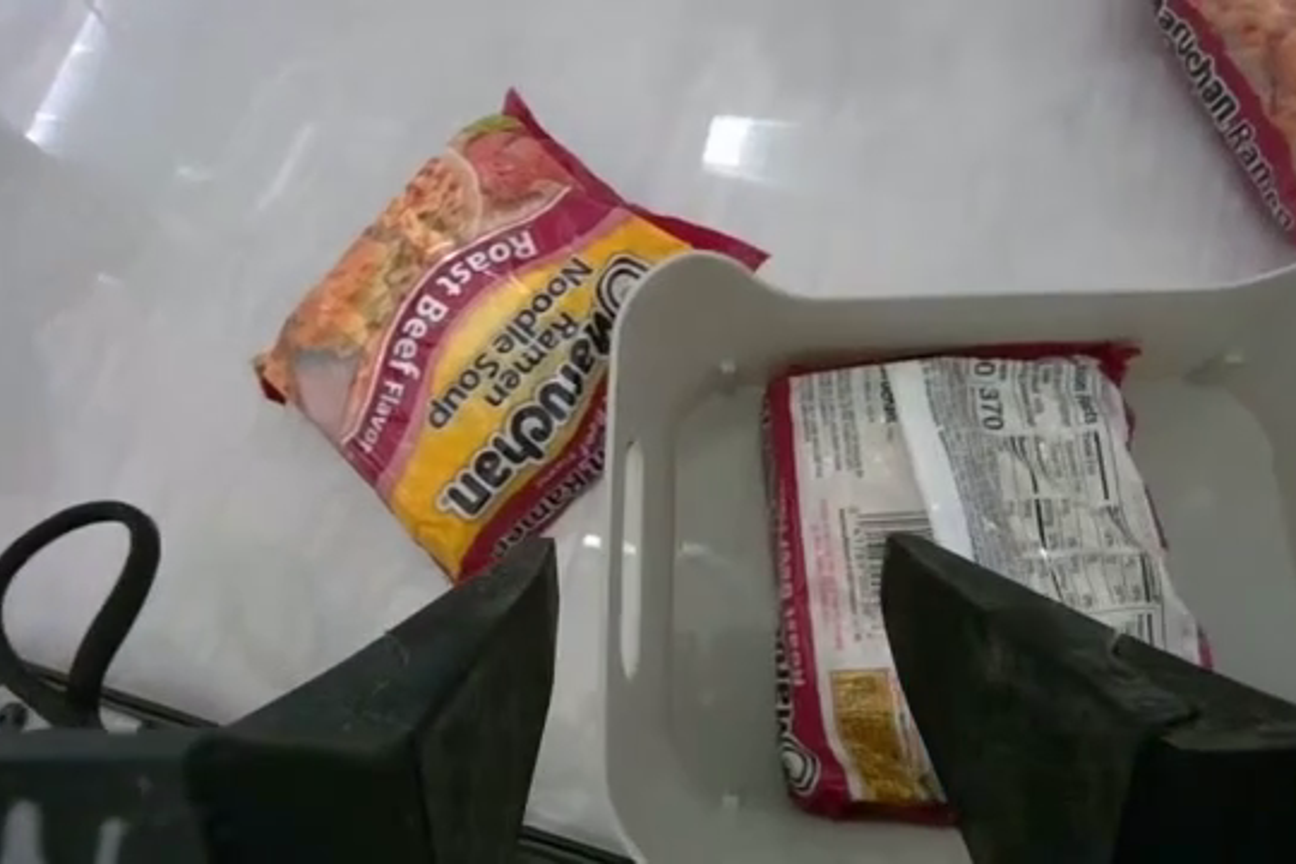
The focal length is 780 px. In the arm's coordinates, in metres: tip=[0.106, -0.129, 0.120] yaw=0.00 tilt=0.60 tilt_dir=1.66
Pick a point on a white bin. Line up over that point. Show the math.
White bin: pixel (1268, 387)
Where the gripper would land: (710, 609)
Gap right in the image ~ 0.167 m
Gap up in the image ~ 0.062 m
Image right, in the arm's axes = (cos(yaw), sin(yaw)) = (cos(0.00), sin(0.00)) = (1.000, 0.000)
Image up, in the arm's axes = (-sin(yaw), cos(yaw)) = (0.000, 1.000)
Move = gap right * image right + gap up * image up = 0.167 * (1.000, 0.000) + 0.062 * (0.000, 1.000) = (0.167, 0.062) m
Target = tip + move = (0.106, -0.129) + (0.167, 0.062) = (0.273, -0.067) m
Length of the move = sqrt(0.167**2 + 0.062**2) = 0.178 m
Lined up before the move (within 0.02 m)? 0.178 >= 0.02, so no
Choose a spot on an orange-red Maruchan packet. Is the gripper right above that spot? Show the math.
Orange-red Maruchan packet: pixel (435, 358)
Where the gripper would land: (710, 609)
Gap right in the image ~ -0.083 m
Gap up in the image ~ 0.076 m
Image right, in the arm's axes = (cos(yaw), sin(yaw)) = (cos(0.00), sin(0.00)) = (1.000, 0.000)
Image up, in the arm's axes = (-sin(yaw), cos(yaw)) = (0.000, 1.000)
Move = gap right * image right + gap up * image up = -0.083 * (1.000, 0.000) + 0.076 * (0.000, 1.000) = (-0.083, 0.076) m
Target = tip + move = (0.106, -0.129) + (-0.083, 0.076) = (0.023, -0.053) m
Length of the move = sqrt((-0.083)**2 + 0.076**2) = 0.113 m
Lined up (within 0.02 m)? 0.113 >= 0.02, so no
